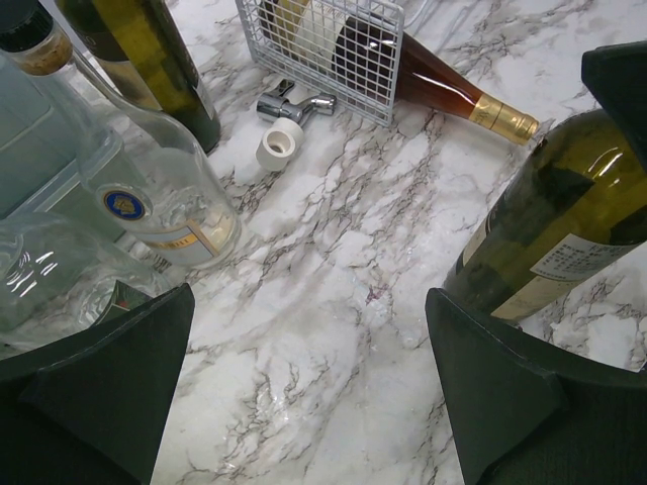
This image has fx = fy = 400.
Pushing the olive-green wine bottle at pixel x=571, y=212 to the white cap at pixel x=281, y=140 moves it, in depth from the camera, farther
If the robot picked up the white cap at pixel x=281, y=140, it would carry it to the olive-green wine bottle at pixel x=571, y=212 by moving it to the right in the frame.
